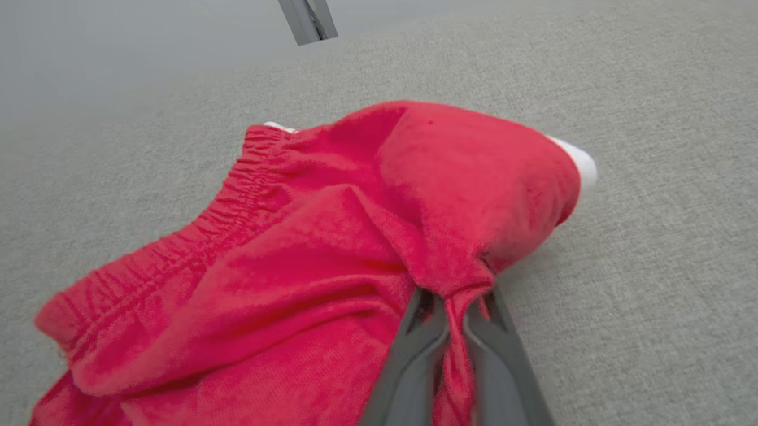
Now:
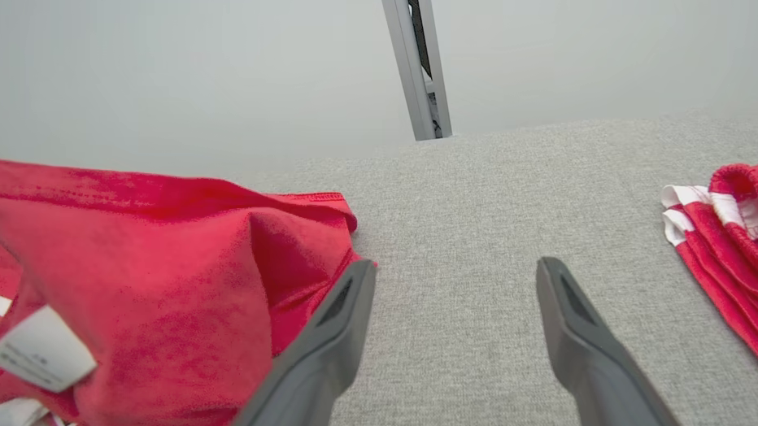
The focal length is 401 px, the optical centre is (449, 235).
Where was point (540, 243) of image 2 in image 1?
hidden
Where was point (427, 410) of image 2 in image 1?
hidden
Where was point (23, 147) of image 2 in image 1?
out of view
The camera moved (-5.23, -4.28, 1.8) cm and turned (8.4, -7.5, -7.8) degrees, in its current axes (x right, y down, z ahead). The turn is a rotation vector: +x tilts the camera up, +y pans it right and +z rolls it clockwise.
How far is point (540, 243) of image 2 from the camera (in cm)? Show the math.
Match in image 1: hidden, so can't triangulate
Depth by eye ≈ 23.0 cm
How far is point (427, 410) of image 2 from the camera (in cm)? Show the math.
Match in image 1: hidden, so can't triangulate
Depth by eye ≈ 16.1 cm
